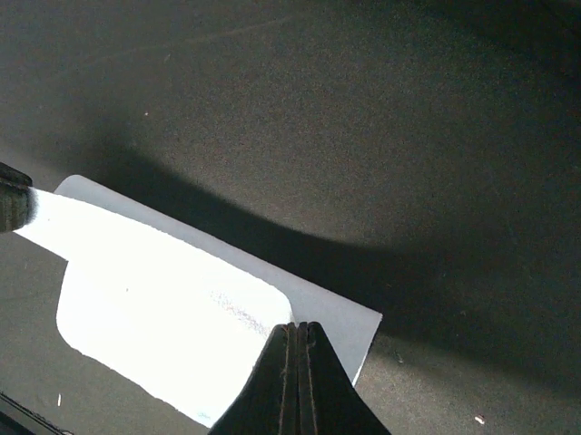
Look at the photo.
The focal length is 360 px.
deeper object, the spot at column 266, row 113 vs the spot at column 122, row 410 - The spot at column 122, row 410.
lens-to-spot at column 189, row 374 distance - 14.0 cm.
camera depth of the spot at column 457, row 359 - 11.3 cm.
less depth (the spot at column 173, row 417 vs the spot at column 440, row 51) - The spot at column 440, row 51.
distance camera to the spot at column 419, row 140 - 11.2 cm.
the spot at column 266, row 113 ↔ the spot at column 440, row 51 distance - 6.0 cm.
